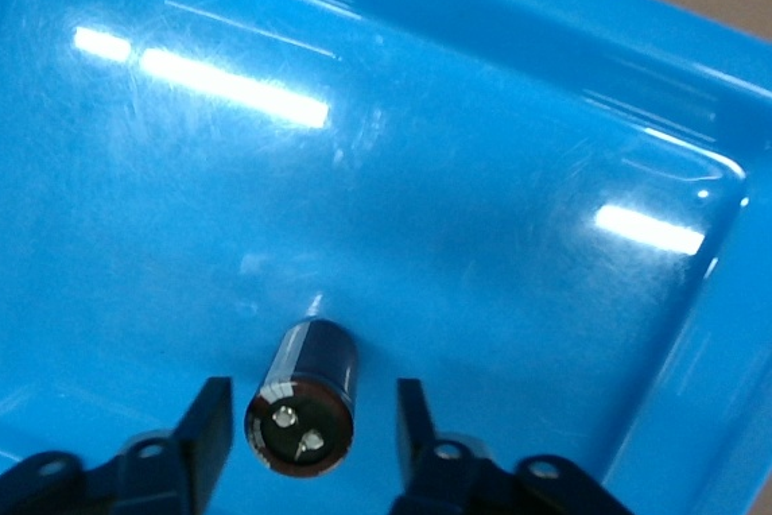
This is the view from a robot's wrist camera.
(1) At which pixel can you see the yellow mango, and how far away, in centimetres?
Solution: No yellow mango in view, so I can't say.
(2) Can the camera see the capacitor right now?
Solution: yep
